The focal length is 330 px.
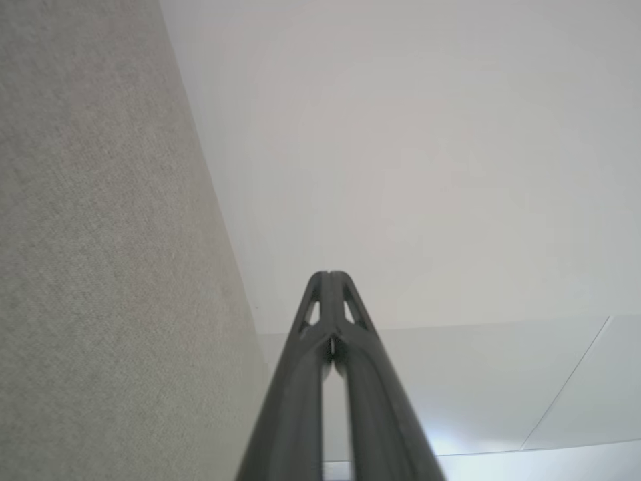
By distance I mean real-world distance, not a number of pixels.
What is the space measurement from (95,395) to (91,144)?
0.465 feet

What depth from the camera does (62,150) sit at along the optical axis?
0.549 feet

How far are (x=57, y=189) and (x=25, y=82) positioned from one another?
5.1cm

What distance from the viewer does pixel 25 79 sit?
0.147m

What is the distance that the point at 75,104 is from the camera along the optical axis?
17.6 cm

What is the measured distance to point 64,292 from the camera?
166 mm

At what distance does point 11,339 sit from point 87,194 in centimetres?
8.1

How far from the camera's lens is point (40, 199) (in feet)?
0.505

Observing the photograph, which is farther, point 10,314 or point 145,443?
point 145,443

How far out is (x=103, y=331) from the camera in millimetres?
191

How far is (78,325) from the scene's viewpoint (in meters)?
0.173

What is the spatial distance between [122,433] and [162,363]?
0.169 feet

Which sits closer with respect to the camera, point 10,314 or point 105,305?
point 10,314

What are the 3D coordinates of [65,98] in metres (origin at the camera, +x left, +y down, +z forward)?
(0.135, -0.075, 0.170)

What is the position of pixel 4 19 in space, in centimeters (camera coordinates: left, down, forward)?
(14.1, -9.8, 13.7)

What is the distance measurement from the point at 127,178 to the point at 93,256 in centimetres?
5.8

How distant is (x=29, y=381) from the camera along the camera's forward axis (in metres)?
0.147

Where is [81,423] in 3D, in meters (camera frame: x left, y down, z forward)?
(0.126, 0.097, 0.174)

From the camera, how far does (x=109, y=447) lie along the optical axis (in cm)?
19.2

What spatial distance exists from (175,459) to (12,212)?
21.9 centimetres
